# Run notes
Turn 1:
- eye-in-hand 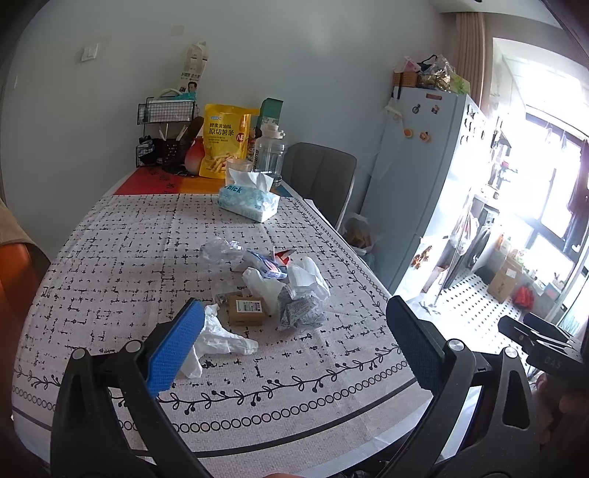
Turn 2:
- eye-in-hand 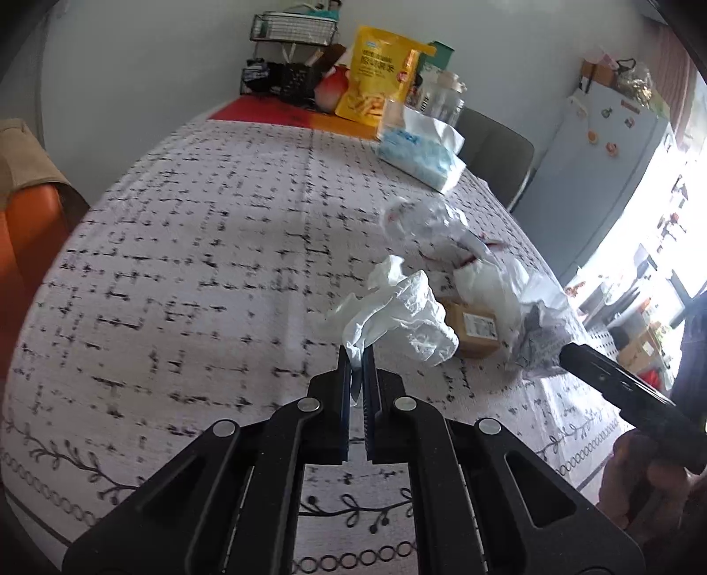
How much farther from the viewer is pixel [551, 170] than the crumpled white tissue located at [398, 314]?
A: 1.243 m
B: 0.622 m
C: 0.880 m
C
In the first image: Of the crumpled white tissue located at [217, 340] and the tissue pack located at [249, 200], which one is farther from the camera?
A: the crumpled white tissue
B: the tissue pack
B
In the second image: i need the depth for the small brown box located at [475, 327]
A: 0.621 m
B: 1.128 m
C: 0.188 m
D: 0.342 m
C
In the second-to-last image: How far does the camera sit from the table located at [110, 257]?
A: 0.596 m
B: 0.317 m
B
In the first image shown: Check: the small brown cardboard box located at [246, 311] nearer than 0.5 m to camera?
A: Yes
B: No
A
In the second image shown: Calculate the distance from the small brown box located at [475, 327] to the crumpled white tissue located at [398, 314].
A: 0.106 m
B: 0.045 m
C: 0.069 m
A
